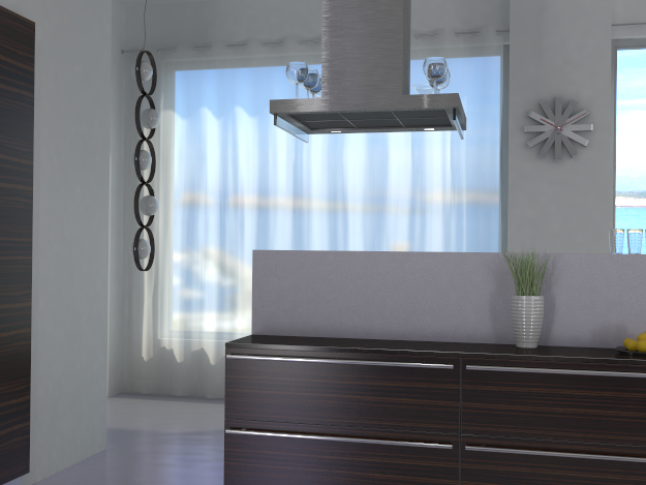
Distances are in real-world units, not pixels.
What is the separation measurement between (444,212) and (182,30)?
2.83 m

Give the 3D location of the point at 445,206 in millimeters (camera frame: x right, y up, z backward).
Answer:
(987, 292, -7528)

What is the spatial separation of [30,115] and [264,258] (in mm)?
1448

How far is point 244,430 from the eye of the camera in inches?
169

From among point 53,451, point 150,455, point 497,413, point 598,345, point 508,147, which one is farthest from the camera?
point 508,147

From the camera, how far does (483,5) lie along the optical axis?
7600 millimetres

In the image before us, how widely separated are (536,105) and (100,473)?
437 cm

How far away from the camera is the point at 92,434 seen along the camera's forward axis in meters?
5.64

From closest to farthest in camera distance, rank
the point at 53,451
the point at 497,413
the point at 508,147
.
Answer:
the point at 497,413 → the point at 53,451 → the point at 508,147

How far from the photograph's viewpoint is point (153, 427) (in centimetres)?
659

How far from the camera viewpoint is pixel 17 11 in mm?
4709

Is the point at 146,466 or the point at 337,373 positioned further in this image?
the point at 146,466

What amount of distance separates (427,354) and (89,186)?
2519 mm

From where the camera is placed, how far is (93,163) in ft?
18.5

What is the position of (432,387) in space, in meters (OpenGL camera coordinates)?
(0.49, -0.65, -4.16)

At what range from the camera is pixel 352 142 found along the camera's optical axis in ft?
25.3

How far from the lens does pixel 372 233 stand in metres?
7.65

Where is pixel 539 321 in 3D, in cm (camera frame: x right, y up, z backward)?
(100, -37, -437)

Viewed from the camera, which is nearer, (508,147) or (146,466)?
(146,466)

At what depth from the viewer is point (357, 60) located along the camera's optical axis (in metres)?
4.79

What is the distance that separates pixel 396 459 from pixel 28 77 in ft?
8.82

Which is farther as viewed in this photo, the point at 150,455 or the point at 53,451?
the point at 150,455

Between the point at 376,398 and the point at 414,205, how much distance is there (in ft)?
11.7
